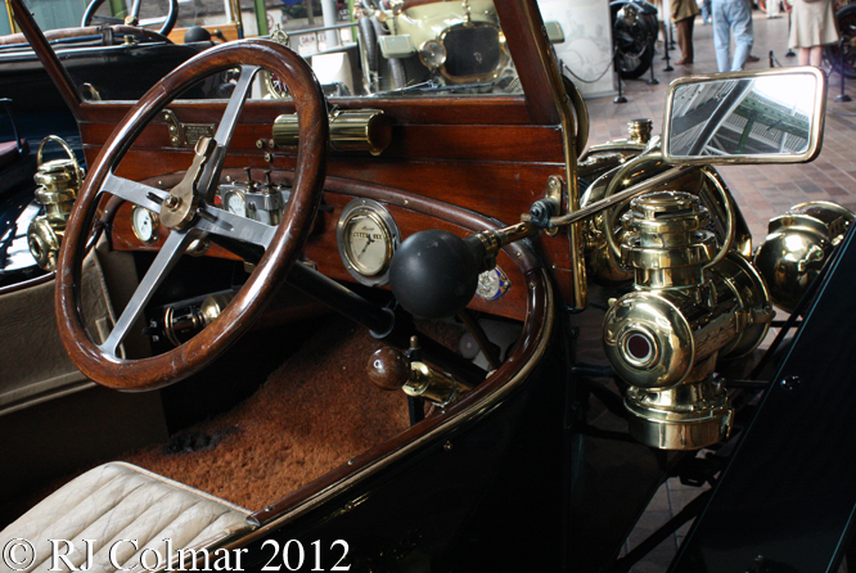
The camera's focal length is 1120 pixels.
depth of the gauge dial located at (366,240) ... 1.52 m
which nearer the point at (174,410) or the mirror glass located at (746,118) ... the mirror glass located at (746,118)
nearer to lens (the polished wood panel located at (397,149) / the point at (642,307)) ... the point at (642,307)
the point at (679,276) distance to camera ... 1.26 m
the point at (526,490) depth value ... 1.28 m
